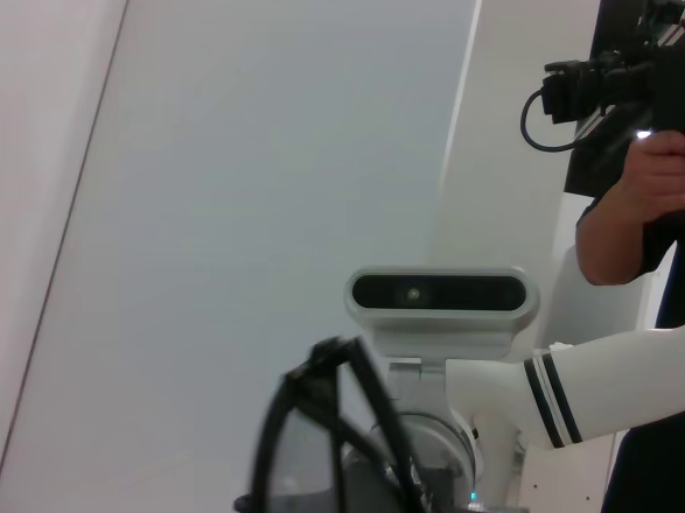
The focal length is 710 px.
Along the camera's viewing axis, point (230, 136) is 778 millimetres out.
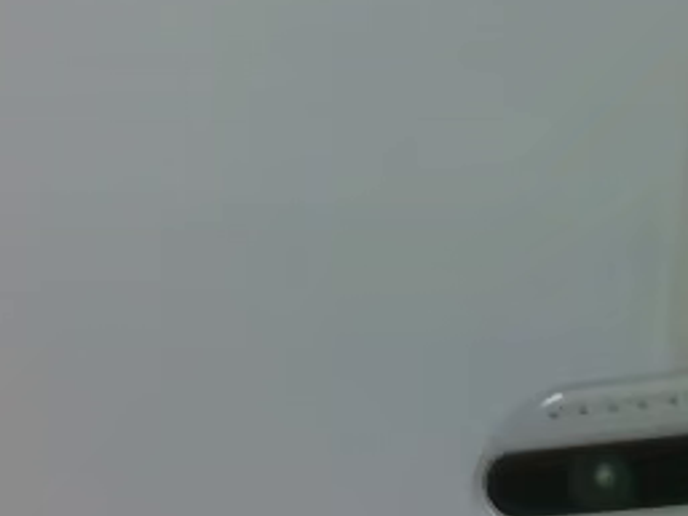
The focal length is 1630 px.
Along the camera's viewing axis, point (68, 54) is 809 millimetres out.
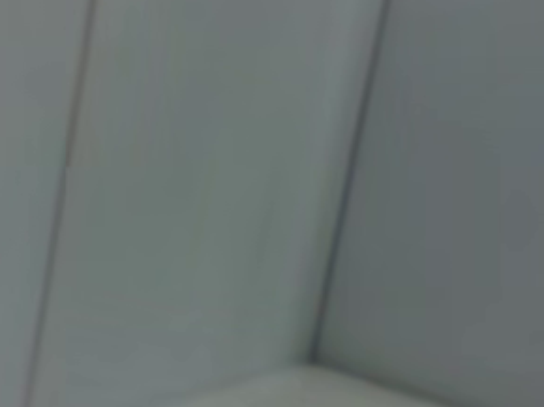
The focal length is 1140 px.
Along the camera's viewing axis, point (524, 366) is 905 millimetres out.
